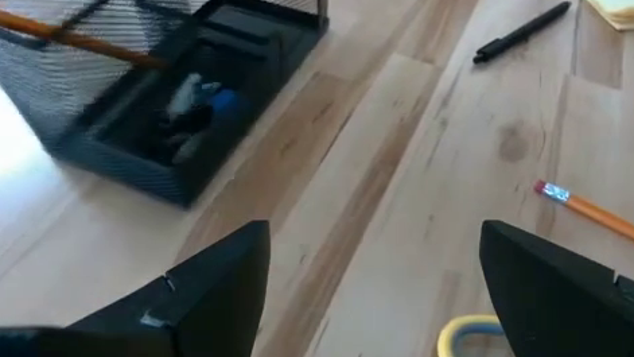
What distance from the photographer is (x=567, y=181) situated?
274 mm

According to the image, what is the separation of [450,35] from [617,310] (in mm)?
346

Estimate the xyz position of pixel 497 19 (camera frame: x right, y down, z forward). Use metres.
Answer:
(0.166, -0.146, 0.385)

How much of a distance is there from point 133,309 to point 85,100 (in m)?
0.245

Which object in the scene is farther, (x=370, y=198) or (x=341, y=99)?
(x=341, y=99)

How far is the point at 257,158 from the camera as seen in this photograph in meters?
0.287

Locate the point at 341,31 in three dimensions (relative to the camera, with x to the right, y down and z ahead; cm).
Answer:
(2.1, -12.6, 37.0)

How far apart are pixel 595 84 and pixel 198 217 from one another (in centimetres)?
31.7

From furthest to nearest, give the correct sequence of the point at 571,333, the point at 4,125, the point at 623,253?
the point at 4,125 > the point at 623,253 > the point at 571,333

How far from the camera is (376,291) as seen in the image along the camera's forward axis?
23.3 cm

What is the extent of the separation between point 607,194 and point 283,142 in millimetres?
214

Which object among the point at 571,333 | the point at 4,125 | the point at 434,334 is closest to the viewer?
the point at 571,333

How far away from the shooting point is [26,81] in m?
0.247

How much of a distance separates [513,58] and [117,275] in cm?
32.9

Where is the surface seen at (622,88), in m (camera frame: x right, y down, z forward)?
(0.245, -0.072, 0.329)

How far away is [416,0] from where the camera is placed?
0.402 metres

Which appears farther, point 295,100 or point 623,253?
point 295,100

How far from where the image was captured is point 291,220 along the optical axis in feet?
0.850

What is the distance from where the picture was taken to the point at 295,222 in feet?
0.848

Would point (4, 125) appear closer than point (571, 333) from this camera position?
No

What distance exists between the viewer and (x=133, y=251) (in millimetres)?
249

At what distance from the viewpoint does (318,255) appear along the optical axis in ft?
0.807
